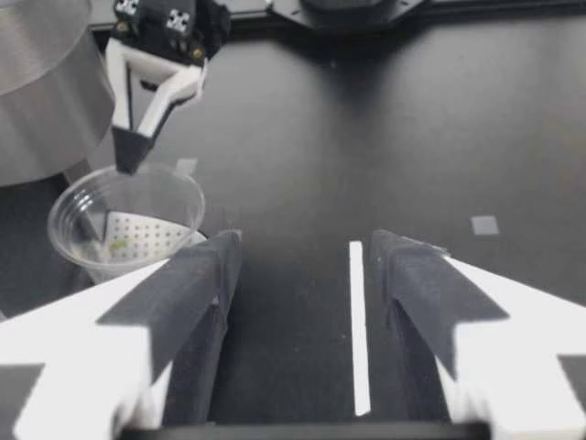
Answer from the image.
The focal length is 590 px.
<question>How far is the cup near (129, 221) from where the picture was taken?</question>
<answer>approx. 478 millimetres</answer>
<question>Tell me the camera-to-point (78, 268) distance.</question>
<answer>approx. 441 millimetres</answer>
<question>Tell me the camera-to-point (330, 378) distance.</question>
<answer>approx. 402 millimetres</answer>
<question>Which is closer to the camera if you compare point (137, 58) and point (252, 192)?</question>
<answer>point (137, 58)</answer>
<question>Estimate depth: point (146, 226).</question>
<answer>approx. 473 millimetres</answer>
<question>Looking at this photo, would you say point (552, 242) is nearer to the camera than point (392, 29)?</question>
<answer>yes</answer>
